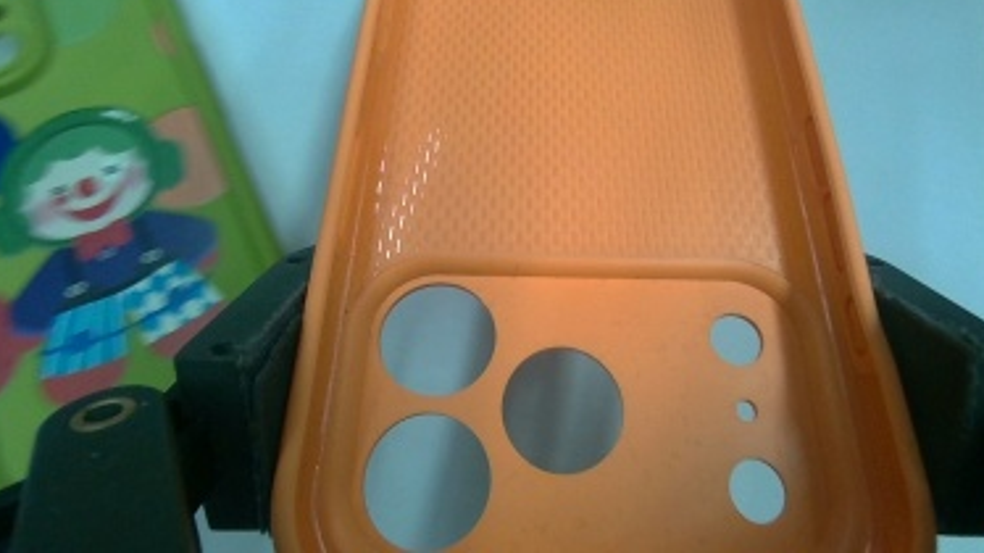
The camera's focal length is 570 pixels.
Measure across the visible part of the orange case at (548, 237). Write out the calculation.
Physical size: about 7.1 cm
Opposite edges: (322, 237), (859, 237)
Apparent size = 859 - 322 = 537 px
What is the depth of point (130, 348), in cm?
13.2
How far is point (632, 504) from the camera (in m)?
0.069
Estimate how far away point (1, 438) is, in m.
0.124
